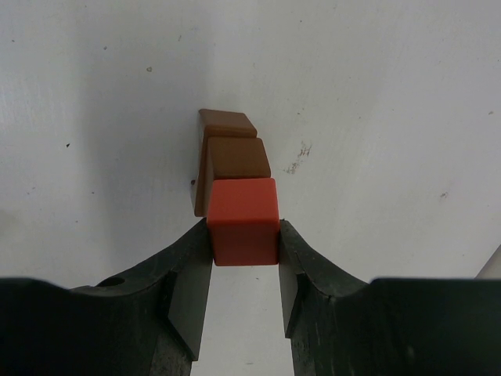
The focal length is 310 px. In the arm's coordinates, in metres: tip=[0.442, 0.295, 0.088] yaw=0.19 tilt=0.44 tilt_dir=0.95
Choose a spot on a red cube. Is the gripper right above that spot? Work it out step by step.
Red cube: pixel (243, 215)
Where the gripper would land: (245, 225)
Offset right in the picture ≈ -0.005 m
Offset up in the picture ≈ 0.019 m
Picture right, in the arm's axes = (cos(yaw), sin(yaw)) = (cos(0.19), sin(0.19)) = (0.982, 0.189)
Picture up, in the arm's axes = (-sin(yaw), cos(yaw)) = (-0.189, 0.982)
Move = offset right × picture right + offset up × picture up = -0.005 × (0.982, 0.189) + 0.019 × (-0.189, 0.982) = (-0.009, 0.018) m
Target = tip + move = (0.442, 0.295) + (-0.009, 0.018) = (0.433, 0.313) m
Distance to move = √((-0.009)² + 0.018²) = 0.02012 m
Lined up (within 0.02 m)? 0.02012 ≥ 0.02, so no
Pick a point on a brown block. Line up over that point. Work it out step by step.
Brown block: pixel (216, 123)
Where the gripper would land: (245, 225)
Offset right in the picture ≈ -0.002 m
Offset up in the picture ≈ 0.035 m
Picture right, in the arm's axes = (cos(yaw), sin(yaw)) = (cos(0.19), sin(0.19)) = (0.982, 0.189)
Picture up, in the arm's axes = (-sin(yaw), cos(yaw)) = (-0.189, 0.982)
Move = offset right × picture right + offset up × picture up = -0.002 × (0.982, 0.189) + 0.035 × (-0.189, 0.982) = (-0.009, 0.034) m
Target = tip + move = (0.442, 0.295) + (-0.009, 0.034) = (0.433, 0.329) m
Distance to move = √((-0.009)² + 0.034²) = 0.035 m
Lined up to begin with (within 0.02 m)? 0.035 ≥ 0.02, so no
